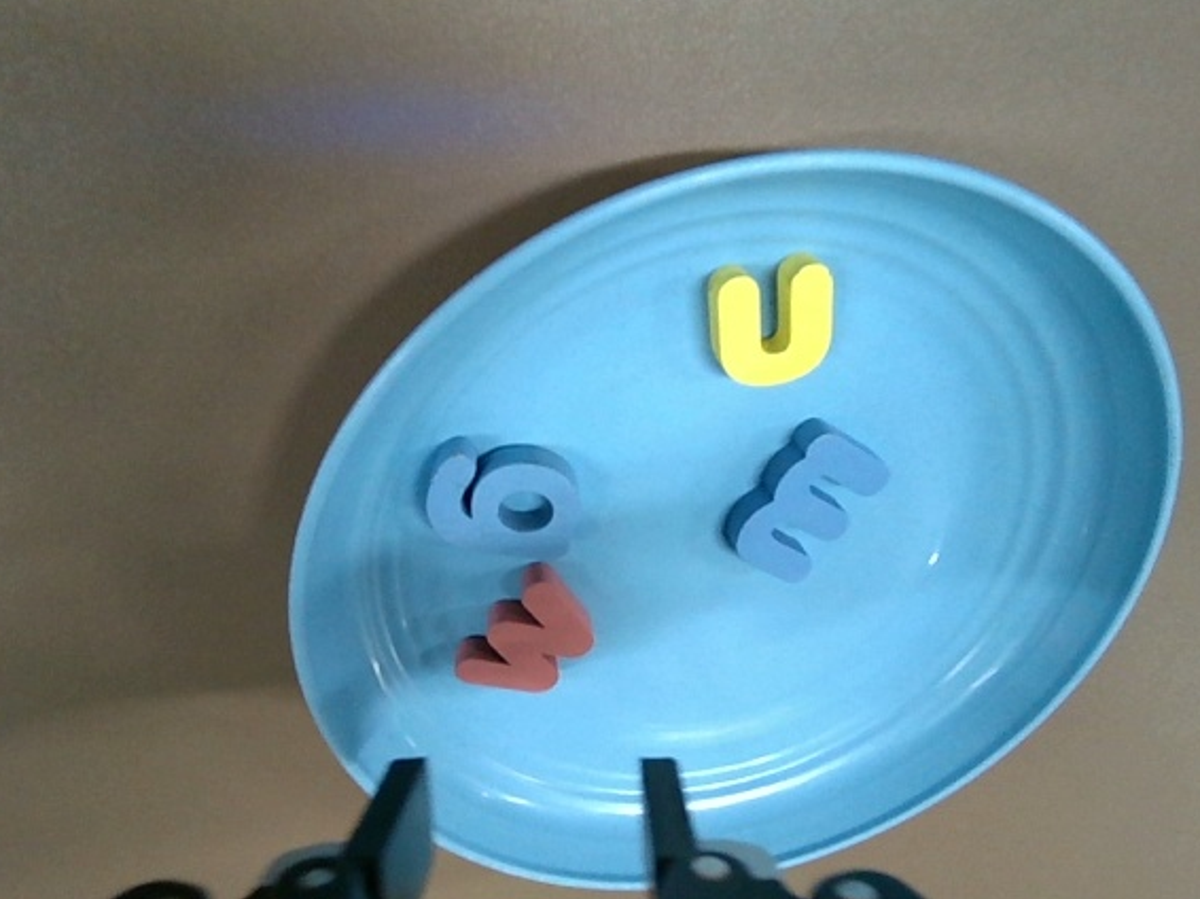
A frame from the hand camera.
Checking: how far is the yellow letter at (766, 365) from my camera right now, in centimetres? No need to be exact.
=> 16 centimetres
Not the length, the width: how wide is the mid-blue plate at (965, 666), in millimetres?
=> 186 millimetres
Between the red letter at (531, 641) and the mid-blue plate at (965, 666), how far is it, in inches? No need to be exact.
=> 5 inches
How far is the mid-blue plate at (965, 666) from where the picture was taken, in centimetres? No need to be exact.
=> 22 centimetres
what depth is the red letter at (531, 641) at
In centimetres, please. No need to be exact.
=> 19 centimetres
